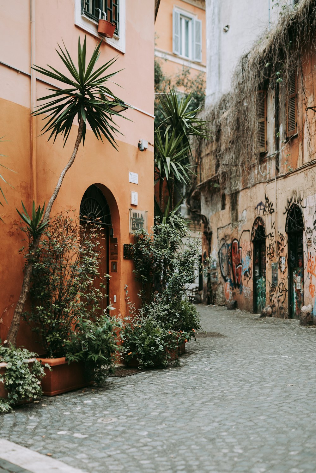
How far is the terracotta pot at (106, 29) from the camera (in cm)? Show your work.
Edge pixels: (97, 26), (114, 31)
Physical span: about 29.0 cm
Span in the image = sqrt((114 - 97)^2 + (31 - 26)^2) = 18 px
Focal length: about 510 px
Depth = focal length * physical span / span in the image = 510 * 29.0 / 18 = 821.7 cm
